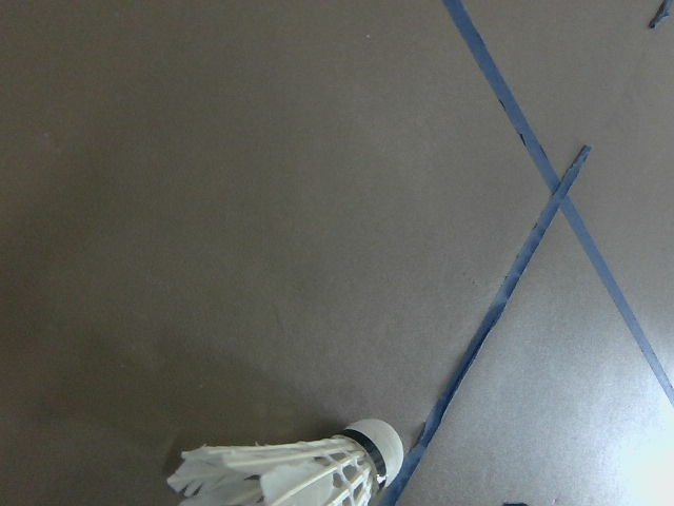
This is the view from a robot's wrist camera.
**How far away from the viewer does the point at 93,273 sit?**
I'd say 150 millimetres.

**Distance of the point at 568,382 from the lens?**
Roughly 313 millimetres from the viewpoint.

**the depth at the point at 539,65?**
Somewhere near 267 millimetres.

**How far apart are the point at 539,65 and the point at 107,338 in real space, point to point?**
Roughly 250 millimetres in a straight line.

**Camera distance of the point at 246,411?**
Close to 184 millimetres.

**Need depth of the point at 303,346 from the camera.**
I'd say 196 millimetres.

